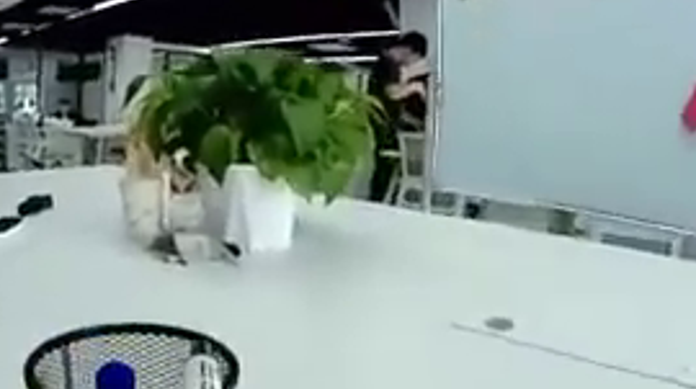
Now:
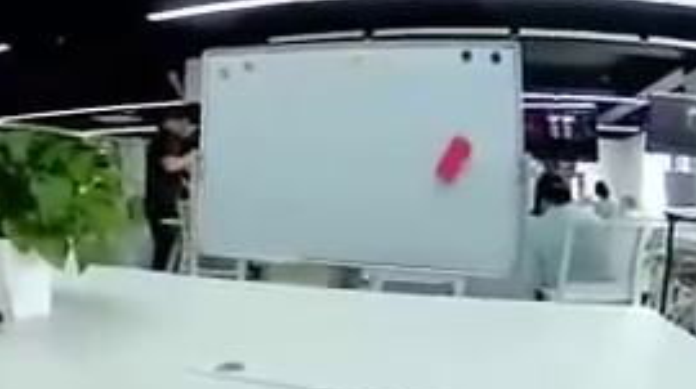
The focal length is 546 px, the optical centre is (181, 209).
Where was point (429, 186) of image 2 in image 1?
[673, 133]
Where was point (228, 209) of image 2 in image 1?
[463, 143]
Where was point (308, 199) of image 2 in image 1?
[549, 138]
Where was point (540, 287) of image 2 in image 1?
out of view
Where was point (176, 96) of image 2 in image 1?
[391, 25]
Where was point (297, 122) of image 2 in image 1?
[539, 53]
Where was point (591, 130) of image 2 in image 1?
out of view
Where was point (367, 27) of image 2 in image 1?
out of view
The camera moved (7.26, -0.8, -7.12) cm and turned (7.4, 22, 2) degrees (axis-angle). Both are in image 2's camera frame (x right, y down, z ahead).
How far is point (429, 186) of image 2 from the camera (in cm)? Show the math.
Same point in image 1: (673, 133)
Lens distortion: too large to triangulate
Estimated depth ≈ 127.8 cm
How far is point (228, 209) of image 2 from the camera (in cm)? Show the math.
Same point in image 1: (463, 143)
Lens distortion: too large to triangulate
Estimated depth ≈ 155.6 cm
